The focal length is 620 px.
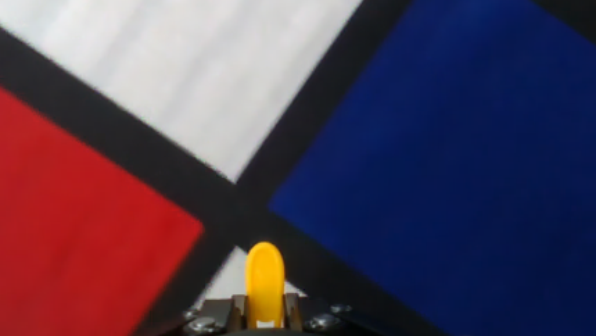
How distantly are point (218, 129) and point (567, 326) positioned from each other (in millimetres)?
199

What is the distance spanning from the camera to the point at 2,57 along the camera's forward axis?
30.8 cm

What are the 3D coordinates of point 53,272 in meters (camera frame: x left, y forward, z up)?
(0.125, 0.320, -0.053)

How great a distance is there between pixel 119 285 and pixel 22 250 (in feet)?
0.173

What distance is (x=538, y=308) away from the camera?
0.321 metres

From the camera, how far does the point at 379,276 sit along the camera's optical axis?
32.0 cm

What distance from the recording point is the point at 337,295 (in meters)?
0.321

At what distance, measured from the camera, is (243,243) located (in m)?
0.318

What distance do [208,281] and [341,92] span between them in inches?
4.59

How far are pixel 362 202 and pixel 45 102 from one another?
167 mm

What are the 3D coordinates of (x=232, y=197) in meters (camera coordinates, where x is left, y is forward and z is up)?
(0.033, 0.316, -0.015)

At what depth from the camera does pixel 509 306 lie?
0.321 meters

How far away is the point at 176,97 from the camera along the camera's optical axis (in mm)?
310

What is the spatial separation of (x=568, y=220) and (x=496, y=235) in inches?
1.40

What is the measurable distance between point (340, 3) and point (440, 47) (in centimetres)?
5.4

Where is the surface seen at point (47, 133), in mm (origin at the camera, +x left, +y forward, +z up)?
(126, 312, 17)

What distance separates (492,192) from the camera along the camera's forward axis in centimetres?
31.5

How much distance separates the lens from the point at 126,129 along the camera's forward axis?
31.2cm
